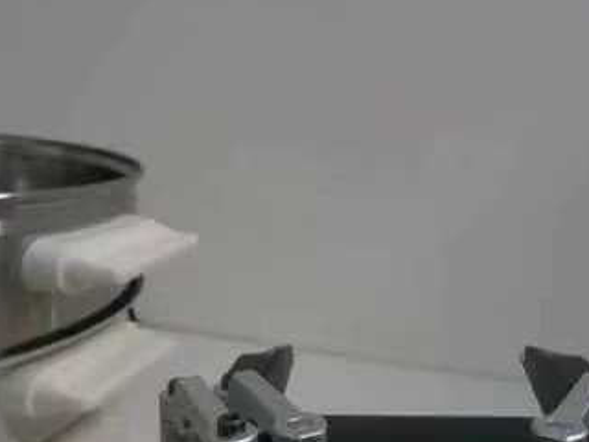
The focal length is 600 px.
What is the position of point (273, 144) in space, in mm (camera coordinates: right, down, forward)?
(-18, -73, 587)

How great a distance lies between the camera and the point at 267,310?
0.622m

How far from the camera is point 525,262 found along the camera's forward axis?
561 mm

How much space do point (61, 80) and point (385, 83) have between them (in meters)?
0.318

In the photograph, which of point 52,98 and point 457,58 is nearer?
point 457,58

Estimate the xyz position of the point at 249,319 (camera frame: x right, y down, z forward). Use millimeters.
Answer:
(-43, 100, 629)

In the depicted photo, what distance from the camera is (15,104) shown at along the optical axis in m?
0.643

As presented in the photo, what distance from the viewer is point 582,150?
53.1cm

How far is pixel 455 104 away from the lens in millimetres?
544

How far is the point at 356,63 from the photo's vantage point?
0.554 meters

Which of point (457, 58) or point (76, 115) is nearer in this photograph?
point (457, 58)

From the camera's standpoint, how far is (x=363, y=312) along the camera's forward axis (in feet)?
1.972

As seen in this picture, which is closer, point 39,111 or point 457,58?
point 457,58

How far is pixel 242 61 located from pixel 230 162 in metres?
0.097

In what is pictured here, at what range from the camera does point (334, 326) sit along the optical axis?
61.3cm

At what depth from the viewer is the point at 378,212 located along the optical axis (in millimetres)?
578

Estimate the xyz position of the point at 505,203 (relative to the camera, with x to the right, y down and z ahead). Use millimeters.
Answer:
(202, -17, 554)

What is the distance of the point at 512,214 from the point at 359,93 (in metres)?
0.186

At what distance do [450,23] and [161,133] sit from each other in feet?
0.970

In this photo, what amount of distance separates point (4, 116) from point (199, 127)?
8.07 inches

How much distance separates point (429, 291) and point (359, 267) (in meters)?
0.073
